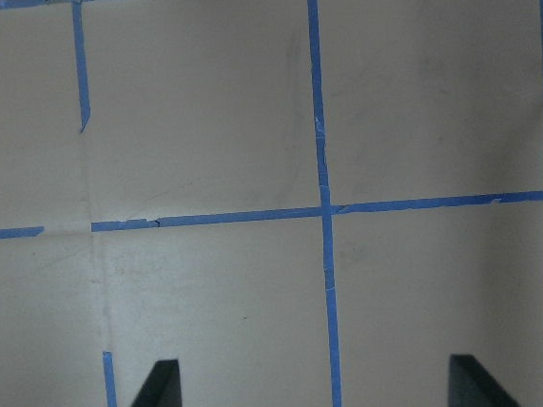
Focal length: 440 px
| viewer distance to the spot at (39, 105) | 47 cm |
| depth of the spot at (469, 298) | 47 cm |
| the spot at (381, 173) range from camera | 46 cm |
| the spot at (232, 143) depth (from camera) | 46 cm |
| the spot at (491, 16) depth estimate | 45 cm |
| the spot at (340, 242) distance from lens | 47 cm |
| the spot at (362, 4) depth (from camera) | 45 cm |
